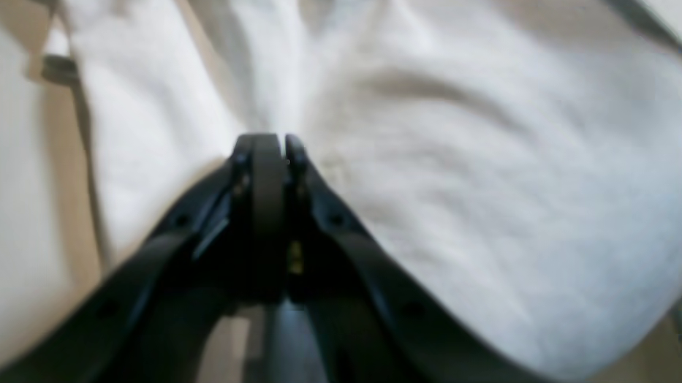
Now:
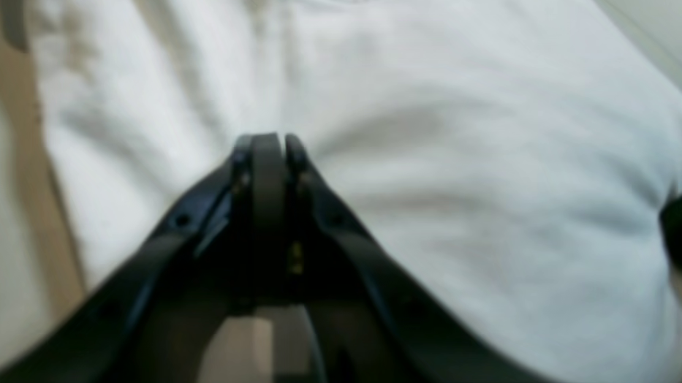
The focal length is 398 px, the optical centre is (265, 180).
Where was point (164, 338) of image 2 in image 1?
on the gripper
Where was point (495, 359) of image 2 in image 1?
on the gripper
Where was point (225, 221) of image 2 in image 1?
on the gripper
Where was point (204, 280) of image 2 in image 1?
on the gripper
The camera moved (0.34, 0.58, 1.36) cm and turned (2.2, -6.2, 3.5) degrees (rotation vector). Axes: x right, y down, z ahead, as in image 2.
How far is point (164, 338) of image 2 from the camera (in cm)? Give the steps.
Match in image 1: it moves with the camera, so can't triangulate
Depth by eye ≈ 7.0 cm
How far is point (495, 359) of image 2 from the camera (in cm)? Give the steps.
Match in image 1: it moves with the camera, so can't triangulate
Depth by eye ≈ 5.5 cm
